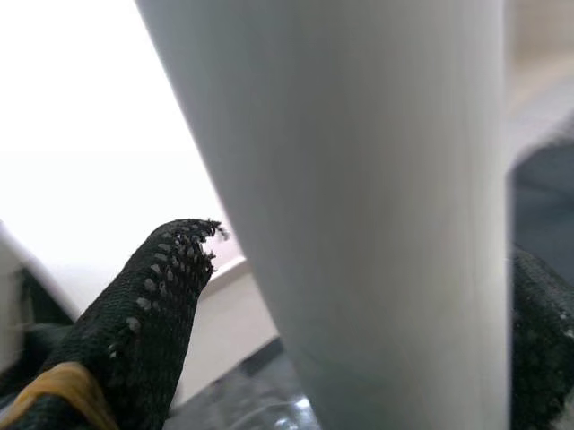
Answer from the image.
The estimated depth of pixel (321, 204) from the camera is 4.6 centimeters.
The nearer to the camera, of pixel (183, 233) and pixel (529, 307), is pixel (529, 307).
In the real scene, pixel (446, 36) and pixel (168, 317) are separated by 6.3 centimeters, point to point.
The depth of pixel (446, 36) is 4.0 centimeters.
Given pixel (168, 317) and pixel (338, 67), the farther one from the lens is pixel (168, 317).
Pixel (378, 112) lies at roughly 4.1 centimeters from the camera.
